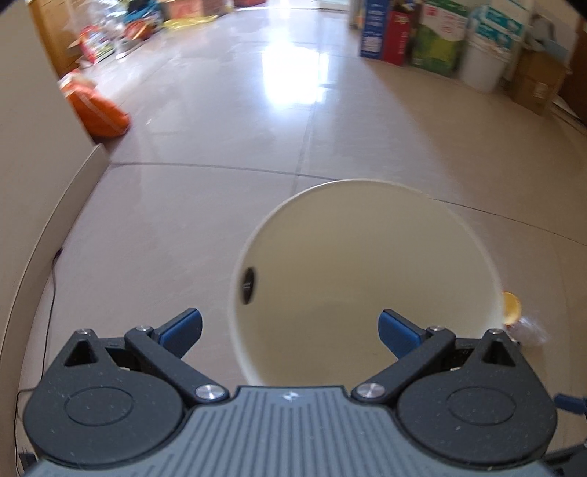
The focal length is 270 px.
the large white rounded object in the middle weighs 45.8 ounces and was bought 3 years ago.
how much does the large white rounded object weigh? it weighs 45.8 ounces.
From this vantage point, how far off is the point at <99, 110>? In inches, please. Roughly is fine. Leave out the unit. 23
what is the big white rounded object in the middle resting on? it's resting on the shiny tiled floor.
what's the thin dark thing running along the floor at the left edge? it's a thin black cable.
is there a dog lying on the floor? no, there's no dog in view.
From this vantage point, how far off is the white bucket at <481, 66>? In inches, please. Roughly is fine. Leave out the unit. 30
